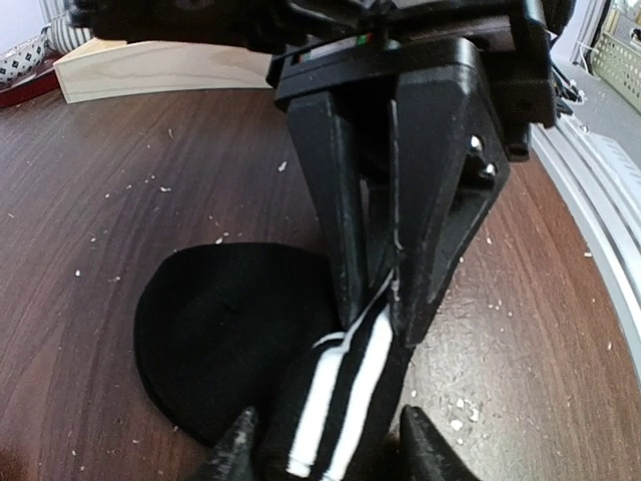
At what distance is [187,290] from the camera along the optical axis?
0.126 m

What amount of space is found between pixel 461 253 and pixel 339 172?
5.0cm

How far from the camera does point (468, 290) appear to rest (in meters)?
0.138

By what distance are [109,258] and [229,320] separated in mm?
76

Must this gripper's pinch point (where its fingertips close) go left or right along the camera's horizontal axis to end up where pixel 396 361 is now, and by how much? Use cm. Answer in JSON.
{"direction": "right", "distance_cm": 1.8}

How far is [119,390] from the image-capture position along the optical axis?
0.102 m

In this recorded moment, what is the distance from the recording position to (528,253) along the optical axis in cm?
15.3

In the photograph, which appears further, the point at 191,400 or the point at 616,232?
the point at 616,232

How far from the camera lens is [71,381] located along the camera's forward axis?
3.96 inches

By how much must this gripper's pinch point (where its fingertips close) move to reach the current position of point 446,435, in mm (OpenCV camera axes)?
(39, 11, 5)

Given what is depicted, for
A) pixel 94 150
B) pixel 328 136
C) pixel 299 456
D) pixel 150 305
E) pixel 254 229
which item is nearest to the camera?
pixel 299 456

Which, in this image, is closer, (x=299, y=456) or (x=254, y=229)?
(x=299, y=456)

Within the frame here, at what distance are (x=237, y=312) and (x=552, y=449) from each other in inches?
5.19

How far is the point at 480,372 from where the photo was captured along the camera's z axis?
0.114 meters

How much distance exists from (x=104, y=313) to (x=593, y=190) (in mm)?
308

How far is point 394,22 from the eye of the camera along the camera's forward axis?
83mm

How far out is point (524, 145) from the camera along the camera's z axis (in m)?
0.104

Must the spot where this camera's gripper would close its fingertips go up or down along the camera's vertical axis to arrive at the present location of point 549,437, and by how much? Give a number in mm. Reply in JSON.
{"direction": "down", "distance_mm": 18}

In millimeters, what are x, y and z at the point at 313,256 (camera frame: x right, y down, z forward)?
(-7, 2, 140)

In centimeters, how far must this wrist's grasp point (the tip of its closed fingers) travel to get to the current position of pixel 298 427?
2.5

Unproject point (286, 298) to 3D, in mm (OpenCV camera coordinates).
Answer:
(-16, 18, 127)

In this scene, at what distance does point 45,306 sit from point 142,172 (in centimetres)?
9.8

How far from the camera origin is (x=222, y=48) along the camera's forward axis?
0.227m

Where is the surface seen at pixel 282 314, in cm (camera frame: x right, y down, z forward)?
(-1.7, 2.4, 12.2)

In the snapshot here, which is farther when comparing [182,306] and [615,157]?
[615,157]

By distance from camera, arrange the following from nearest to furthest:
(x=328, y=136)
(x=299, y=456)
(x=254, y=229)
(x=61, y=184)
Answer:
(x=299, y=456), (x=328, y=136), (x=254, y=229), (x=61, y=184)

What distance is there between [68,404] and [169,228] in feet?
0.309
